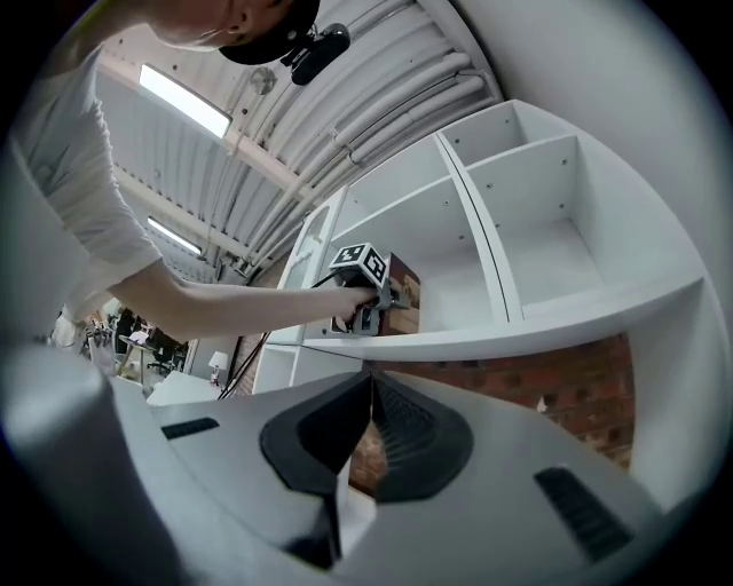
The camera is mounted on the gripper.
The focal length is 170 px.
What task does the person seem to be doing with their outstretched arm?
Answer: Placing or picking up an item
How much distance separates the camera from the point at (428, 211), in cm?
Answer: 38.0 cm
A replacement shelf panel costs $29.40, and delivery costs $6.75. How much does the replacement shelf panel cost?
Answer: The replacement shelf panel costs $29.40.
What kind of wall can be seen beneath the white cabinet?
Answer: A brick wall
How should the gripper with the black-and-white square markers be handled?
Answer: Hold it firmly by its handle and keep the markers uncovered and clean.
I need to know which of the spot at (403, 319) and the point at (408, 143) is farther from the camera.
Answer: the point at (408, 143)
